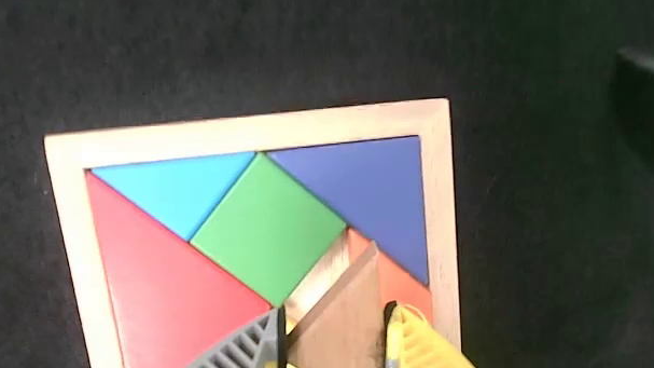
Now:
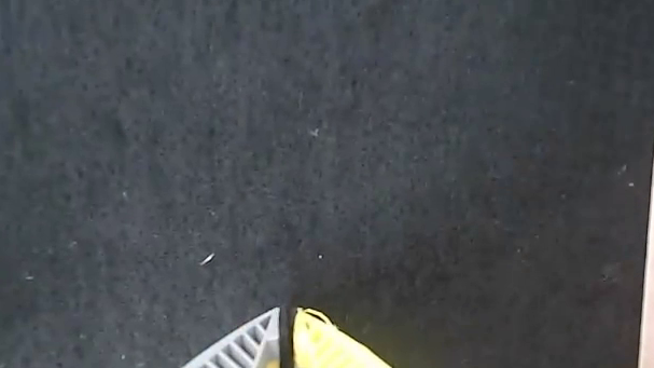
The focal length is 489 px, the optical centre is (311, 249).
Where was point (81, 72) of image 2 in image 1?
out of view
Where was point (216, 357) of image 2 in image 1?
on the gripper
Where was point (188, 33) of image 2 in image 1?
out of view
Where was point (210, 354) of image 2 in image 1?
on the gripper
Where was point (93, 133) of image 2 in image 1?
out of view
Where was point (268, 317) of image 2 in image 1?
moved
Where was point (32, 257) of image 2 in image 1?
out of view
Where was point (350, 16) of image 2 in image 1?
out of view
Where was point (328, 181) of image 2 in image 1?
out of view
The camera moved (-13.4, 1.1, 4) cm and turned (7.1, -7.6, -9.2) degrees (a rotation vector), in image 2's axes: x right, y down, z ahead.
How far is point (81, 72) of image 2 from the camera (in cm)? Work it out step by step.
In image 1: out of view, so can't triangulate
Estimated depth ~ 12.6 cm
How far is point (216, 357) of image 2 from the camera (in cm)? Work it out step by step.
In image 1: it moves with the camera, so can't triangulate
Estimated depth ~ 10.7 cm
